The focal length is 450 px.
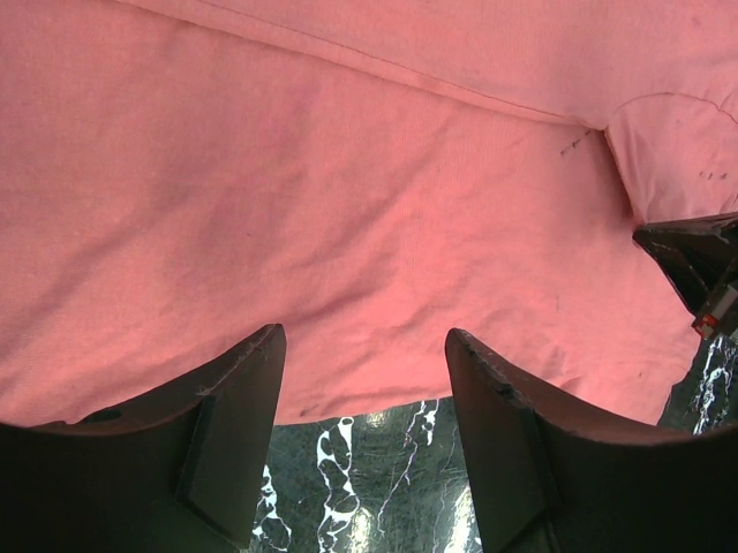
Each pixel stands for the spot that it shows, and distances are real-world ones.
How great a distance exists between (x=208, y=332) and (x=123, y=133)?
100 millimetres

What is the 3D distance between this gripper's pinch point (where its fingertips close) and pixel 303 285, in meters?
0.11

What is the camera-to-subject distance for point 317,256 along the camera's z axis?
24.8 cm

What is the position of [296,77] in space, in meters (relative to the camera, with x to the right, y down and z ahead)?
(-0.037, -0.102, 0.225)

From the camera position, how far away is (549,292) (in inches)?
13.57

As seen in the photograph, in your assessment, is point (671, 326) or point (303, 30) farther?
point (671, 326)

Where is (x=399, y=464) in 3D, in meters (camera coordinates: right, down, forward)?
(0.020, 0.128, 0.312)

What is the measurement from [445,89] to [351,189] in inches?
3.33

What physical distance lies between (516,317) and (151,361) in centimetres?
24.3

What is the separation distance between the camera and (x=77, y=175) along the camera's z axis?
7.47 inches

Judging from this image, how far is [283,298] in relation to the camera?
9.59 inches

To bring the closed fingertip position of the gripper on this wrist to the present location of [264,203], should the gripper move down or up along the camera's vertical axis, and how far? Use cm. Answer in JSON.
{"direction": "up", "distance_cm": 5.9}

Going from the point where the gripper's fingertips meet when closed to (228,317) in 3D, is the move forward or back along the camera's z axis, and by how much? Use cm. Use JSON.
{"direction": "forward", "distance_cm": 8.3}

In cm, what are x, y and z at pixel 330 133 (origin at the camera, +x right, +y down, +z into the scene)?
(-2.2, -7.9, 23.9)

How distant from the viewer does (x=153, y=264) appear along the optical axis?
210mm

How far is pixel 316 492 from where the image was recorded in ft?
0.93

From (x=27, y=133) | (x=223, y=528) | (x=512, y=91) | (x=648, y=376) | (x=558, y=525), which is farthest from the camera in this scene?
(x=648, y=376)

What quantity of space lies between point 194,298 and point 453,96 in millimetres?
188

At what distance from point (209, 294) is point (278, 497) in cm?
13.5

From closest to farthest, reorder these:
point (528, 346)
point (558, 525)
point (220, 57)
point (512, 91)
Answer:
1. point (558, 525)
2. point (220, 57)
3. point (512, 91)
4. point (528, 346)

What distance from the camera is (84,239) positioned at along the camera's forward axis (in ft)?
0.64

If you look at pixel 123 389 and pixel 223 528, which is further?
pixel 123 389

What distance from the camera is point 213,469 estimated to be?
0.09 metres

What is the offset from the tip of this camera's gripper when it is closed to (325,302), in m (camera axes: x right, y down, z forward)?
(-0.024, -0.007, 0.106)

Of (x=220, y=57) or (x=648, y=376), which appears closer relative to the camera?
(x=220, y=57)

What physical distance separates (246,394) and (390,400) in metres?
0.20

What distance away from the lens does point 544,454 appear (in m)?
0.07
